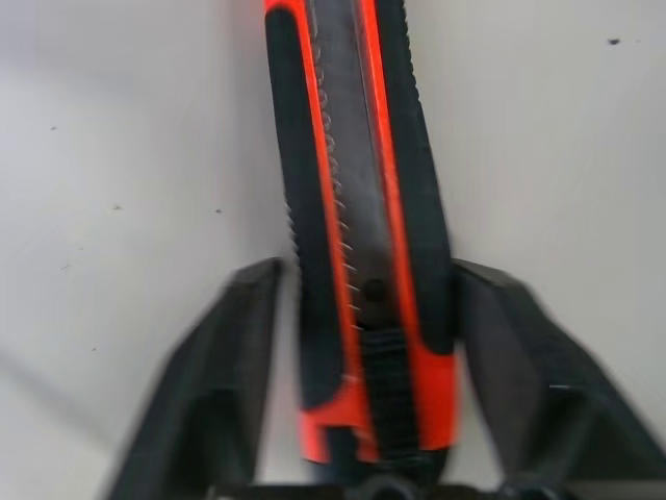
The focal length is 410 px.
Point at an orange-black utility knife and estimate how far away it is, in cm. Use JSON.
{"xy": [378, 370], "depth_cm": 8.7}
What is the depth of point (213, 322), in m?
0.074
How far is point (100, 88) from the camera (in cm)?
9.5
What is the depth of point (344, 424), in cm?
8.8
